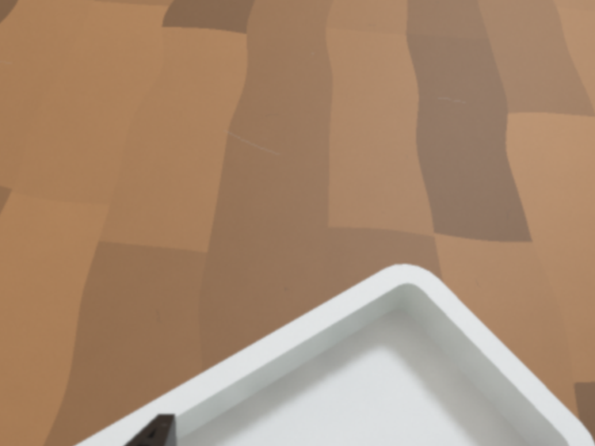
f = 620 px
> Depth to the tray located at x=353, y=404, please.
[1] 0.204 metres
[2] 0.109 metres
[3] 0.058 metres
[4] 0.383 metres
1
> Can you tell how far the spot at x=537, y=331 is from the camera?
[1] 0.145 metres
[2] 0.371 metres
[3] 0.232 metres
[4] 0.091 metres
3
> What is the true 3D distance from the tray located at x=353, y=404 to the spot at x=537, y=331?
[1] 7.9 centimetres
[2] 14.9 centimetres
1
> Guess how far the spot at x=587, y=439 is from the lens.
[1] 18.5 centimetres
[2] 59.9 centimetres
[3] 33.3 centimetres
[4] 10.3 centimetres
1
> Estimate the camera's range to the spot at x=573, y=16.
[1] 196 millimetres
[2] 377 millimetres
2
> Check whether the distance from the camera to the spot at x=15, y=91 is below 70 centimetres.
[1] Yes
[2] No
1
